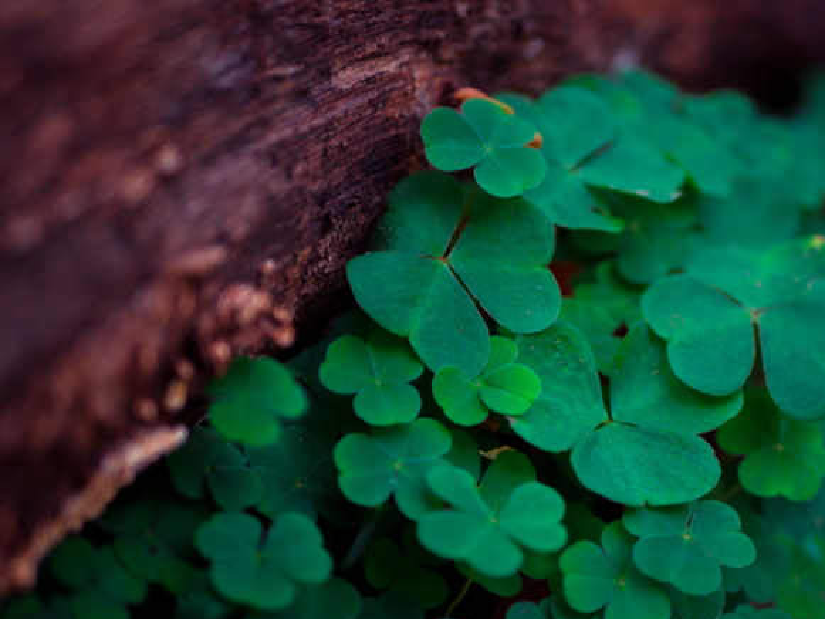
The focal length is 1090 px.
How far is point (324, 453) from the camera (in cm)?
14.4
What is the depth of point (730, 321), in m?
0.16
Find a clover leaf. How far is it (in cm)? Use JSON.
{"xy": [778, 315], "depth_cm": 16.2}
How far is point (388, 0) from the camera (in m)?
0.15
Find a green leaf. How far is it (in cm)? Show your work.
Position in the image: (466, 260)
Opposite edges: (350, 280), (548, 271)
Size in the image = √((548 − 350)² + (280 − 271)²) = 198 px
Physical size ≈ 2.7 cm
Depth = focal length × physical size / size in the image = 1090 × 2.7 / 198 = 14.9 cm
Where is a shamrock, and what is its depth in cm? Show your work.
Position in the image: (636, 419)
Opposite edges: (520, 348), (716, 479)
Size in the image = √((716 − 520)² + (479 − 348)²) = 236 px
Physical size ≈ 3.2 cm
Depth = focal length × physical size / size in the image = 1090 × 3.2 / 236 = 14.8 cm
